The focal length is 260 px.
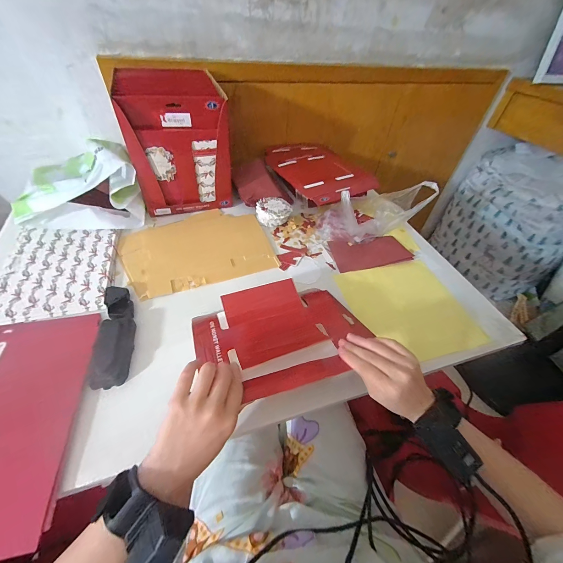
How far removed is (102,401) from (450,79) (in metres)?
1.471

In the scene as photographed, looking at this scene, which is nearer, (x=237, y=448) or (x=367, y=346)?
(x=367, y=346)

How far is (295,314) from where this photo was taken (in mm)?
418

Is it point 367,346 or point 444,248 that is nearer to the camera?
point 367,346

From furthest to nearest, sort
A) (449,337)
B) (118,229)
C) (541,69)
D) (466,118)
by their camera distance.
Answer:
(466,118)
(541,69)
(118,229)
(449,337)

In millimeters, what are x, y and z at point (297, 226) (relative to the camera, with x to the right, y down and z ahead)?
(40, -137, 653)

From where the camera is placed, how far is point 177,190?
0.606 m

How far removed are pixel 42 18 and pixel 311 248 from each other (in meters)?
0.717

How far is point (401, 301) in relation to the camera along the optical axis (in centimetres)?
52.7

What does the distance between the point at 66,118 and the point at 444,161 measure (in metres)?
1.460

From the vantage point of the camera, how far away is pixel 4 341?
15.76 inches

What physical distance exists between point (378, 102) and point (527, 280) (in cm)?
103.9

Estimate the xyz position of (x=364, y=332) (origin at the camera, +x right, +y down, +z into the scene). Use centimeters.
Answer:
(12.9, 7.9, 40.8)

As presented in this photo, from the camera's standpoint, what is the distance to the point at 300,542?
357mm

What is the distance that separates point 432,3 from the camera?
744mm

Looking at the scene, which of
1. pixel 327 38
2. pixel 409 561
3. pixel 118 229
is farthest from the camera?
pixel 327 38

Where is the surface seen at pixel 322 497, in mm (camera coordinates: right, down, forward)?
(64, 343, 414)

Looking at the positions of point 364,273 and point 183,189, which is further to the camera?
point 183,189

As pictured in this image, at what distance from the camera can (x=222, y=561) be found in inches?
13.97

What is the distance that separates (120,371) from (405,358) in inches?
15.55

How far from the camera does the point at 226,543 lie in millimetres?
367

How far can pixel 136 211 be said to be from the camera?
1.846 ft

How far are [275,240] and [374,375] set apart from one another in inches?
14.91
